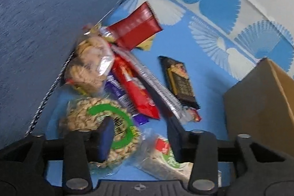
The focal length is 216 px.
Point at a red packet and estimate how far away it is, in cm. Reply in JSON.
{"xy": [135, 90], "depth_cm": 28.0}
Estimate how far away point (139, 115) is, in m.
0.272
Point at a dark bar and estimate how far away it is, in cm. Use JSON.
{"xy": [179, 81], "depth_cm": 37.0}
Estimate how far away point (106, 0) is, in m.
0.289
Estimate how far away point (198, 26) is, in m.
0.618
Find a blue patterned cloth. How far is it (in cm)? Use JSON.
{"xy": [205, 38], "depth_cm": 60.9}
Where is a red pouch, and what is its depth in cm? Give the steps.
Location: (135, 27)
Edge pixels: (116, 41), (154, 15)
Size in the image = √((154 - 116)² + (41 - 15)²) = 46 px
True size ≈ 7.9 cm
Distance = focal length · true size / size in the image = 216 · 7.9 / 46 = 37.1 cm
